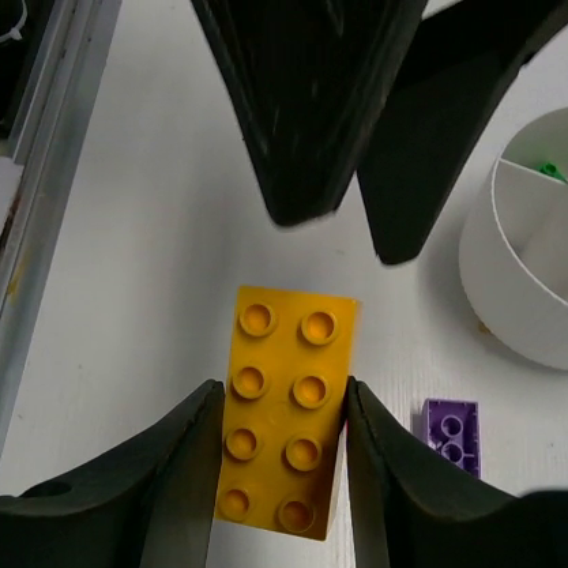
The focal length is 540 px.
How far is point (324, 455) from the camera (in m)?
0.137
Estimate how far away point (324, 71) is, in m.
0.100
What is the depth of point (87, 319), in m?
0.360
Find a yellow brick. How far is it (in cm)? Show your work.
Position in the image: (290, 337)
Opposite edges: (270, 529), (298, 294)
Size in pixels = √((298 − 270)² + (529 − 294)²) = 237 px
Real size ≈ 6.1 cm
Distance from the camera = focal length × real size ÷ size in pixels = 540 × 6.1 ÷ 237 = 13.9 cm
